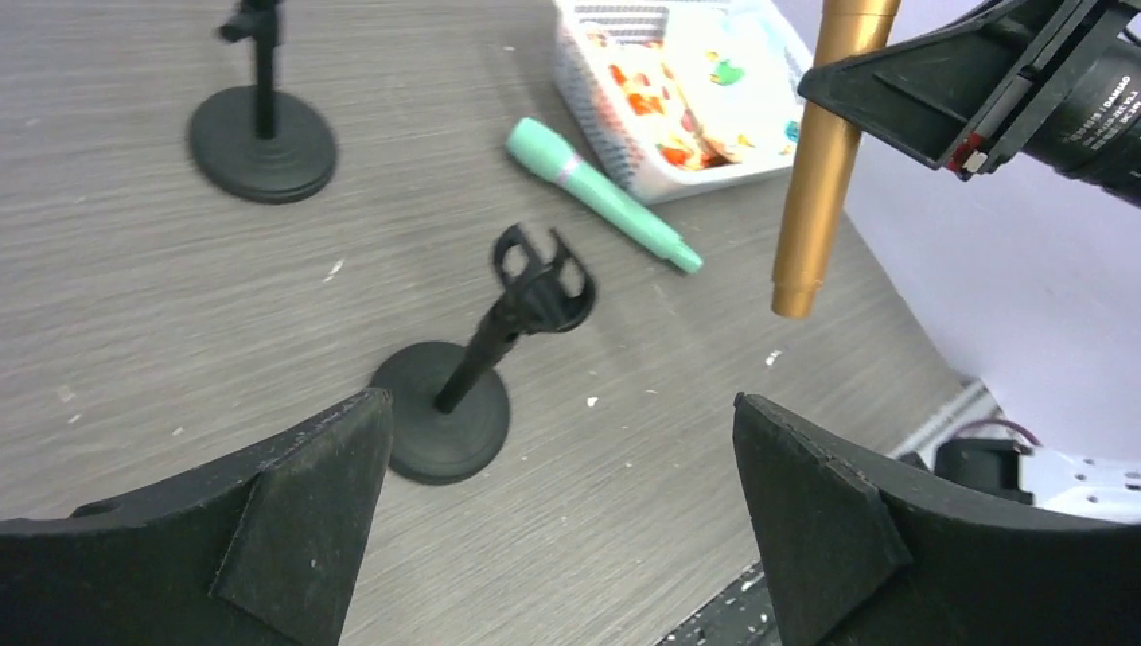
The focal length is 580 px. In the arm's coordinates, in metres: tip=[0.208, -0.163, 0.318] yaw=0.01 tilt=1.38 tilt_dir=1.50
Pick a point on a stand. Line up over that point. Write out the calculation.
Stand: at (429, 362)
Where the gripper would land: (385, 546)
Error right in the picture ≈ 0.012 m
Error up in the picture ≈ 0.133 m
Picture right, in the arm's axes = (cos(yaw), sin(yaw)) = (cos(0.01), sin(0.01)) = (1.000, 0.010)
Picture up, in the arm's axes = (-sin(yaw), cos(yaw)) = (-0.010, 1.000)
Move = error right · picture right + error up · picture up = 0.012 · (1.000, 0.010) + 0.133 · (-0.010, 1.000) = (0.011, 0.133) m
Goal = tip + move = (0.208, -0.163) + (0.011, 0.133) = (0.219, -0.030) m
Distance to move = √(0.011² + 0.133²) = 0.133 m
Lined up before moving (within 0.02 m)? 0.133 ≥ 0.02, so no
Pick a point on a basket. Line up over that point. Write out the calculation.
Basket: at (659, 182)
Where the gripper would land: (385, 546)
Error right in the picture ≈ 0.195 m
Error up in the picture ≈ 0.328 m
Picture right, in the arm's axes = (cos(yaw), sin(yaw)) = (cos(0.01), sin(0.01)) = (1.000, 0.010)
Picture up, in the arm's axes = (-sin(yaw), cos(yaw)) = (-0.010, 1.000)
Move = error right · picture right + error up · picture up = 0.195 · (1.000, 0.010) + 0.328 · (-0.010, 1.000) = (0.192, 0.330) m
Goal = tip + move = (0.208, -0.163) + (0.192, 0.330) = (0.400, 0.167) m
Distance to move = √(0.192² + 0.330²) = 0.382 m
Lined up before moving (within 0.02 m)? 0.382 ≥ 0.02, so no
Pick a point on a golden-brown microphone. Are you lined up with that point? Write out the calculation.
Golden-brown microphone: at (802, 261)
Where the gripper would land: (385, 546)
Error right in the picture ≈ 0.180 m
Error up in the picture ≈ 0.136 m
Picture right, in the arm's axes = (cos(yaw), sin(yaw)) = (cos(0.01), sin(0.01)) = (1.000, 0.010)
Picture up, in the arm's axes = (-sin(yaw), cos(yaw)) = (-0.010, 1.000)
Move = error right · picture right + error up · picture up = 0.180 · (1.000, 0.010) + 0.136 · (-0.010, 1.000) = (0.179, 0.138) m
Goal = tip + move = (0.208, -0.163) + (0.179, 0.138) = (0.387, -0.025) m
Distance to move = √(0.179² + 0.138²) = 0.226 m
Lined up (within 0.02 m)? 0.226 ≥ 0.02, so no
